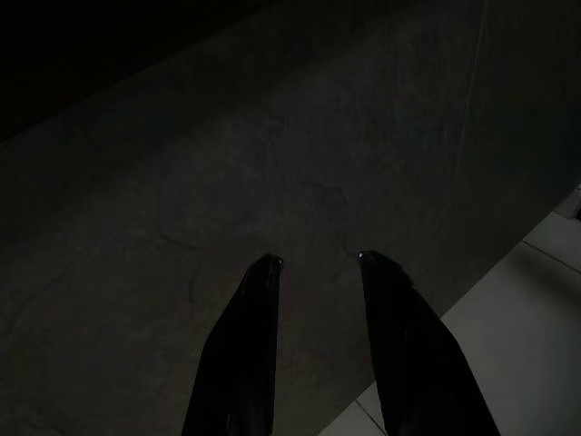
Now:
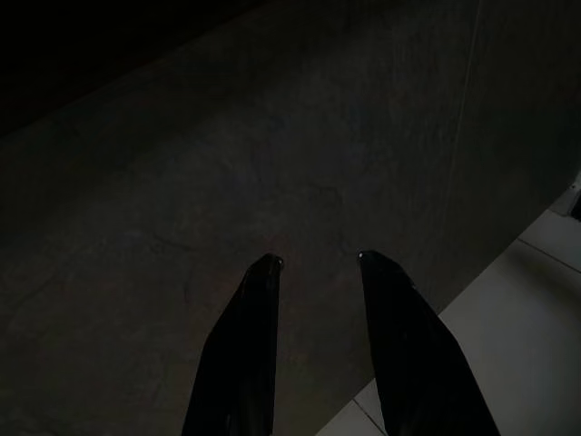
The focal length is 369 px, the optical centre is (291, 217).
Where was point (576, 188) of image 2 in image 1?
[580, 190]
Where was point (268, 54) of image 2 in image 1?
[274, 54]
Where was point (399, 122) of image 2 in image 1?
[404, 123]
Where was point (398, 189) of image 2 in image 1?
[402, 190]
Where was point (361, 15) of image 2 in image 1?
[367, 17]
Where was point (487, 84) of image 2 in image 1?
[493, 85]
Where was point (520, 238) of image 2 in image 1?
[525, 240]
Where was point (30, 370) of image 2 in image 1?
[36, 367]
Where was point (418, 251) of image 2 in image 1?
[422, 252]
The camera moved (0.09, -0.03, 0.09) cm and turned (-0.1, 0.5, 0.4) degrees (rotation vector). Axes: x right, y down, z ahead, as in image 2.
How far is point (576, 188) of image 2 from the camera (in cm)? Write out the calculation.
Same point in image 1: (580, 190)
Lens distortion: small
Corrected for the turn = (580, 190) rotated by (0.1, -0.5, -0.4) degrees = (575, 188)
Parallax in x = 575 - 576 = -1 px, too small to triangulate
Depth ≈ 88.9 cm
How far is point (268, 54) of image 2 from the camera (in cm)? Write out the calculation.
Same point in image 1: (274, 54)
Lens distortion: small
Corrected for the turn = (274, 54) rotated by (0.1, -0.5, -0.4) degrees = (270, 53)
Parallax in x = 270 - 268 = 2 px, too small to triangulate
Depth ≈ 19.7 cm
